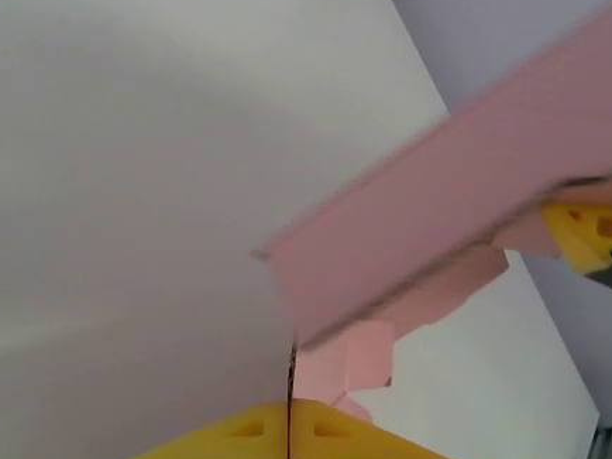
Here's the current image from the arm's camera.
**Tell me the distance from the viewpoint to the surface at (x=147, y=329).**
Its depth is about 21.9 cm.

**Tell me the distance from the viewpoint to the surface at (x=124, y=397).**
Its depth is about 19.8 cm.

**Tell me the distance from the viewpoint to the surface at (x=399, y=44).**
Its depth is about 69.9 cm.

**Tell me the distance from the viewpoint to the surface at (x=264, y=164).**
Its depth is about 33.9 cm.

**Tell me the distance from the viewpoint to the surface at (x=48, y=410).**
Its depth is about 17.4 cm.

